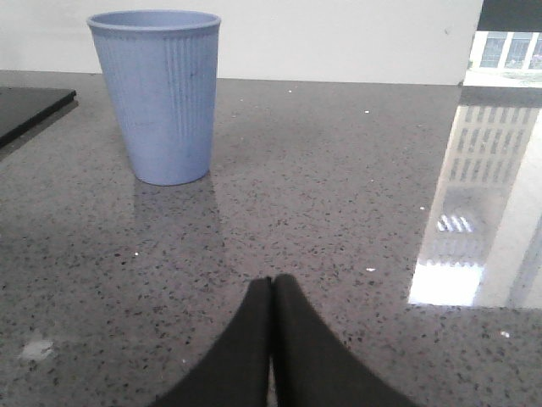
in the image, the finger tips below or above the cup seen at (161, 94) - Below
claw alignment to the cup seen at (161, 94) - Left 67 mm; up 39 mm
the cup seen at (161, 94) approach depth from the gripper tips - 162 mm
